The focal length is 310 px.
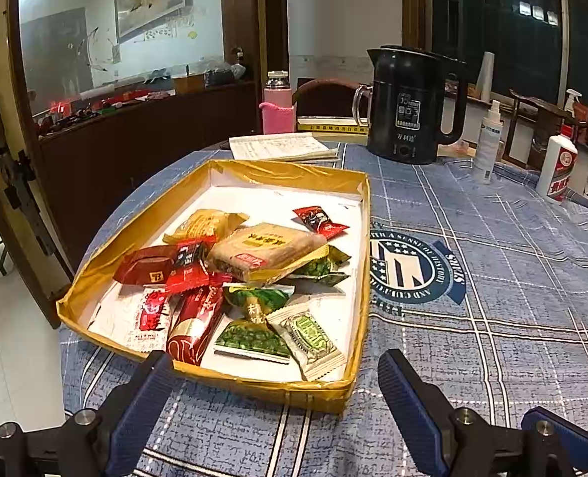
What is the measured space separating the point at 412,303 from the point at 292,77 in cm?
208.6

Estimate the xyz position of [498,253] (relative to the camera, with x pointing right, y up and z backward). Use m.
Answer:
(0.262, -0.012, -0.332)

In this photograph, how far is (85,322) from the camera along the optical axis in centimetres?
21.1

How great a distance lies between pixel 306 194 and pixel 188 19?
1.524 meters

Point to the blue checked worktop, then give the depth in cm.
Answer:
(515,318), 24.0 cm

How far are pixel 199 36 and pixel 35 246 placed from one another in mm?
1352

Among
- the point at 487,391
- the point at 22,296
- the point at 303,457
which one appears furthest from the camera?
the point at 22,296

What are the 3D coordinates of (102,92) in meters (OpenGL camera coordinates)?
(-0.872, 0.717, -1.119)

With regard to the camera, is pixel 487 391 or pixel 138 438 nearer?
pixel 138 438

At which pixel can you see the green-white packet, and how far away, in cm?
[313, 340], 19.8 cm

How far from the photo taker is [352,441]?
0.502ft

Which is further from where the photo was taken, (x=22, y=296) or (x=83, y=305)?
(x=22, y=296)

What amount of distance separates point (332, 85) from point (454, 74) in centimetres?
133.9

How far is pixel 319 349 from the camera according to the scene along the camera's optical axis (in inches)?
7.67

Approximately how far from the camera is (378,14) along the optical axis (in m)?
1.430

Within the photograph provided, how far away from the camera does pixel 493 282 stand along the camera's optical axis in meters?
0.285

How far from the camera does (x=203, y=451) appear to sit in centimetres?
14.4

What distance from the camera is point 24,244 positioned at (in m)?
0.942

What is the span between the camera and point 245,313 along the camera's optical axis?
21.6cm
